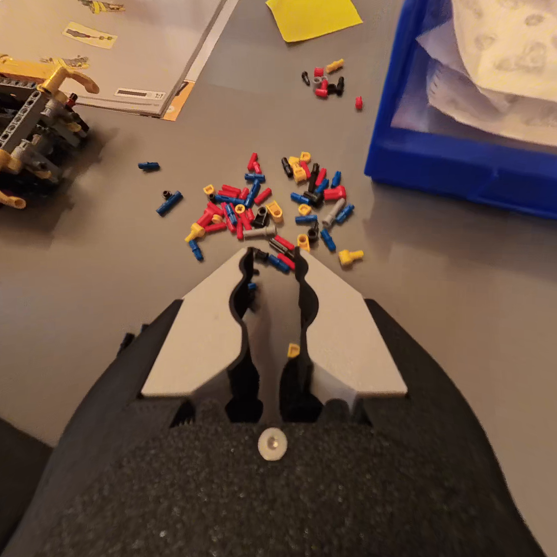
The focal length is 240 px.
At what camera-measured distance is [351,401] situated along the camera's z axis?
64 millimetres

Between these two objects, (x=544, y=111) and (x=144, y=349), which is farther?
(x=544, y=111)

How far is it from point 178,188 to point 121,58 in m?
0.18

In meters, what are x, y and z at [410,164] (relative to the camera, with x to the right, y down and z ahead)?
(0.074, -0.065, 0.138)

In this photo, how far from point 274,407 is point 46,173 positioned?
0.24 metres

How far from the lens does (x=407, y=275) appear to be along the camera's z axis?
0.16m

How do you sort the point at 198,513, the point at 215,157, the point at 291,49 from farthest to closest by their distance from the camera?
the point at 291,49, the point at 215,157, the point at 198,513

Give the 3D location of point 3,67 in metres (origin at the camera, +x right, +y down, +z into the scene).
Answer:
(-0.213, -0.163, 0.185)

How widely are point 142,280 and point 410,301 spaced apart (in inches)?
7.27

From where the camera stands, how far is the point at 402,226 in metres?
0.17

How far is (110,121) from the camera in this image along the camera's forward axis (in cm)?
22.6

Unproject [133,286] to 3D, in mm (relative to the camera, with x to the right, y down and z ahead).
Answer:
(-105, 6, 176)

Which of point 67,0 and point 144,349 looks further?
point 67,0

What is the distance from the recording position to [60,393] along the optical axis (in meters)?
0.16

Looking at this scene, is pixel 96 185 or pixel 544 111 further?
pixel 96 185

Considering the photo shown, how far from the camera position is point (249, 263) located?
0.408 ft

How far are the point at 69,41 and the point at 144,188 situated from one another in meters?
0.21

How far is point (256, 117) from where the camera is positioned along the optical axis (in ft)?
0.69

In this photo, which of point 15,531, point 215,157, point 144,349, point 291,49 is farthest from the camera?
point 291,49

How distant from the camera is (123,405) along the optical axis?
0.198 ft

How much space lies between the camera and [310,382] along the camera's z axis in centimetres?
7.4

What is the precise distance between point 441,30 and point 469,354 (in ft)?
0.58

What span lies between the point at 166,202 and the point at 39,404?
0.16 metres
